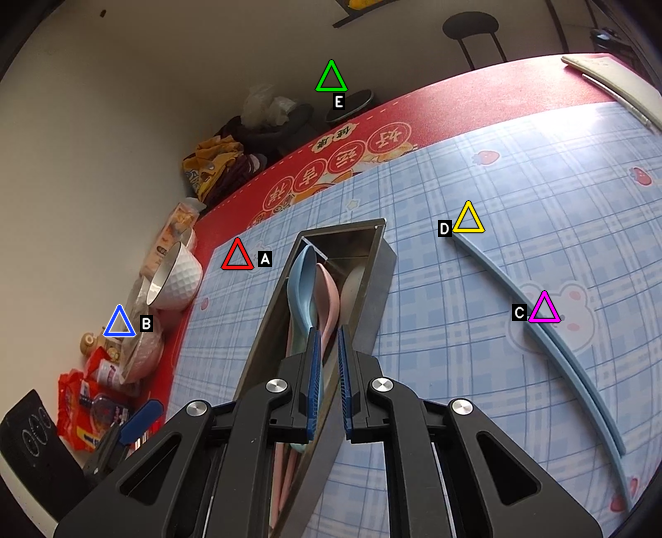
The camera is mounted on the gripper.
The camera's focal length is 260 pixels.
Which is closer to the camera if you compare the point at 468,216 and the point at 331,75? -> The point at 468,216.
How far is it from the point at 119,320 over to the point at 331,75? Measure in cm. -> About 123.4 centimetres.
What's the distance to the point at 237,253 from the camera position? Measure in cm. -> About 41.4 centimetres.
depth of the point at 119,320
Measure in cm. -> About 59.5 centimetres.
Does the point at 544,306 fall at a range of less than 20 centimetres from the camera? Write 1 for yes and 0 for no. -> 1
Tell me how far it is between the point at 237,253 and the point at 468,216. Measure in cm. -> About 35.3 centimetres.
